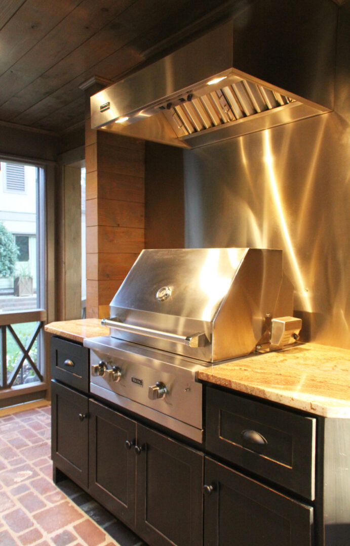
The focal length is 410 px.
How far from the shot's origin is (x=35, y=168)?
12.0 ft

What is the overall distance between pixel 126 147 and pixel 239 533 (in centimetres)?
227

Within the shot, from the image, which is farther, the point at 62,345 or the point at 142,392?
the point at 62,345

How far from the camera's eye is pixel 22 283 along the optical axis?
3.59 metres

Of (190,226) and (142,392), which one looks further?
(190,226)

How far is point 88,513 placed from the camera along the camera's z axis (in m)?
2.07

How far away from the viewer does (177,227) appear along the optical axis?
2.56m

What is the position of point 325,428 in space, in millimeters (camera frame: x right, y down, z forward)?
(397, 411, 1087)

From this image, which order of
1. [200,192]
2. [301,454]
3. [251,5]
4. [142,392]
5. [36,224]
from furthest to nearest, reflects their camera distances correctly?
[36,224] → [200,192] → [142,392] → [251,5] → [301,454]

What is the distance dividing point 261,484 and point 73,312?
8.97ft

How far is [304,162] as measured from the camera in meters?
1.85

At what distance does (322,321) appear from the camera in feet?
5.92

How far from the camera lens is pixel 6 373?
11.5ft

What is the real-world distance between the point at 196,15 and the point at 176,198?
100cm

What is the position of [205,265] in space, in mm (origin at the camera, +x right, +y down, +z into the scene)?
(132, -34, 1786)

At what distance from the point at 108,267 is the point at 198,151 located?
0.93 meters

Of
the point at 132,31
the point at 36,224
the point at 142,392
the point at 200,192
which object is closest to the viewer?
the point at 142,392

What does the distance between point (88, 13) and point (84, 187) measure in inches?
77.0

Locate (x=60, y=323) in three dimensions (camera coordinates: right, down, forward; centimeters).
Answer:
(-68, 30, 244)

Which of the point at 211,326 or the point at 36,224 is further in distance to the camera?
the point at 36,224

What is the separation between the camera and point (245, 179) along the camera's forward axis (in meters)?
2.12

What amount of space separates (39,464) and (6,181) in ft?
7.41

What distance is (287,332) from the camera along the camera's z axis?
1.68m
